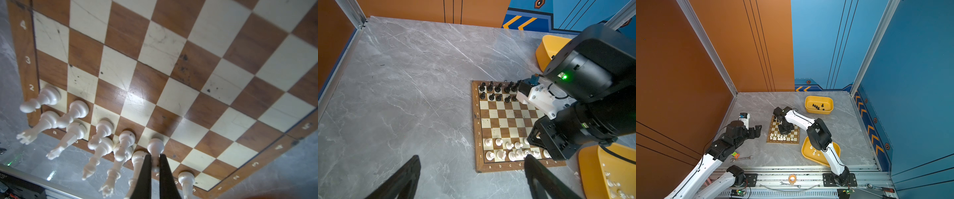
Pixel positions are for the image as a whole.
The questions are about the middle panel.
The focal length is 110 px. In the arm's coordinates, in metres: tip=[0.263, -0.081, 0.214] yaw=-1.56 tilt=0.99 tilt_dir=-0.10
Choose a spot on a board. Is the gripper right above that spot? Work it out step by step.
Board: pixel (477, 120)
Spot straight below the gripper: (458, 164)
Gap right in the image ≈ 0.046 m
Gap up in the image ≈ 0.097 m
Image right, in the arm's axes = (cos(yaw), sin(yaw)) = (cos(-1.56), sin(-1.56)) = (0.011, -1.000)
Image up, in the arm's axes = (-sin(yaw), cos(yaw)) = (1.000, 0.011)
Move = gap right × image right + gap up × image up = 0.046 × (0.011, -1.000) + 0.097 × (1.000, 0.011) = (0.098, -0.045) m
Goal = tip + move = (0.263, -0.081) + (0.098, -0.045) = (0.361, -0.126) m
Length of the move = √(0.098² + (-0.045)²) = 0.108 m
Lined up (within 0.02 m)? 0.108 ≥ 0.02, so no
